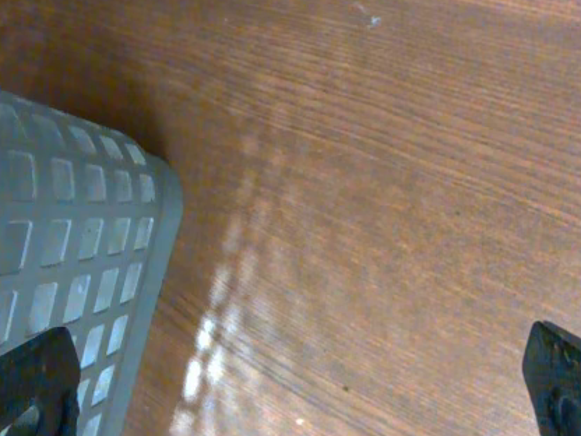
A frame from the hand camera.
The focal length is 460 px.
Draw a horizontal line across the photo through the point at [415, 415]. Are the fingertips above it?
Yes.
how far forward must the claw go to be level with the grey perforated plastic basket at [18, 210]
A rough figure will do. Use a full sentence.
Projected onto the approach axis, the distance from the fingertips to the grey perforated plastic basket comes to 10 centimetres.
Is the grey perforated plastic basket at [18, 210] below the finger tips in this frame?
No.
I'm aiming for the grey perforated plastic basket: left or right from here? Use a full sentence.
The grey perforated plastic basket is positioned to the gripper's left.
